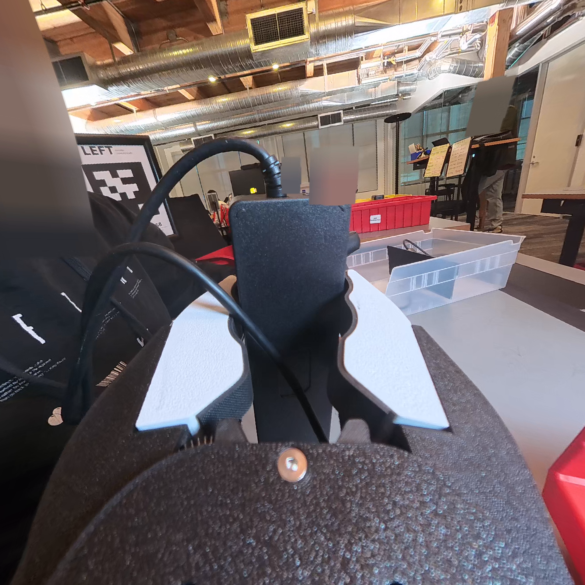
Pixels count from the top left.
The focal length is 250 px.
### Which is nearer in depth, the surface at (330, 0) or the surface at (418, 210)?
The surface at (418, 210).

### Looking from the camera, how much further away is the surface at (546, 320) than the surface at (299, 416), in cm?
Approximately 24.1cm.

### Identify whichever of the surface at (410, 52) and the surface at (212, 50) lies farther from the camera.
The surface at (410, 52).

